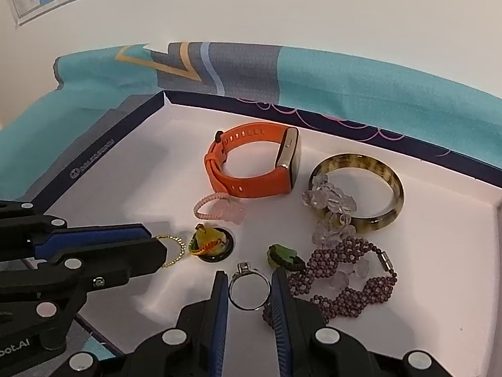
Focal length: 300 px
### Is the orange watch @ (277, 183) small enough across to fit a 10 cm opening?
Yes

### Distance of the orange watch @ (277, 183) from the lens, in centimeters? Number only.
18.1

